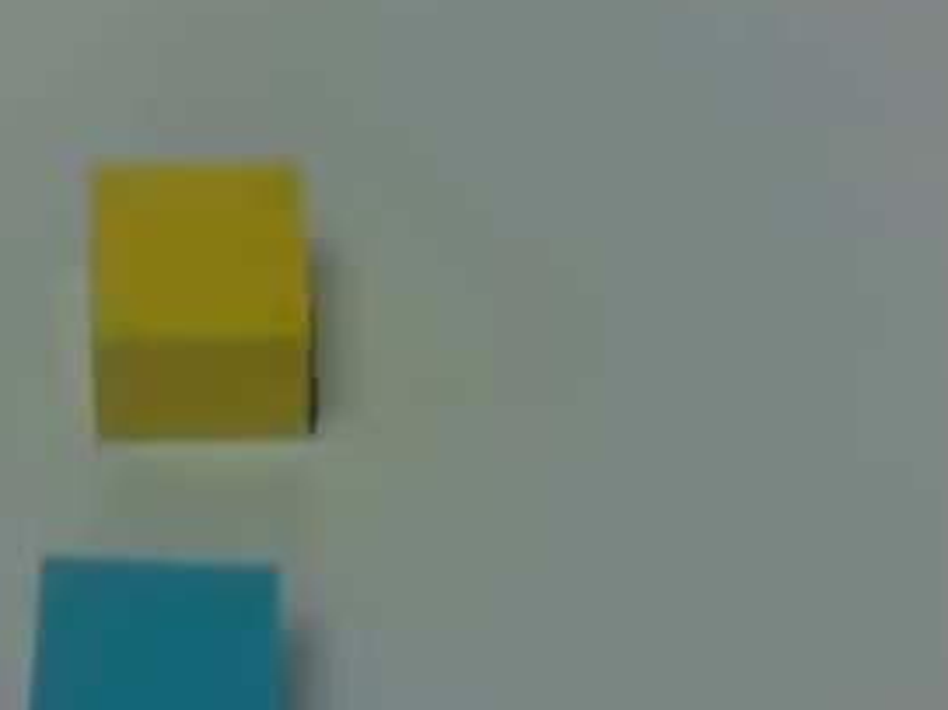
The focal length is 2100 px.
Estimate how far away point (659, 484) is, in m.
0.415
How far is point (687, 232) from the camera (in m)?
0.447
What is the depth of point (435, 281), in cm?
43.9
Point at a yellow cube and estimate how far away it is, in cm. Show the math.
Pixel: (204, 334)
Edge pixels: (201, 166), (201, 438)
Apparent size = 438 - 166 = 272 px
Real size: about 5.3 cm
Distance = focal length * real size / apparent size = 2100 * 5.3 / 272 = 40.9 cm
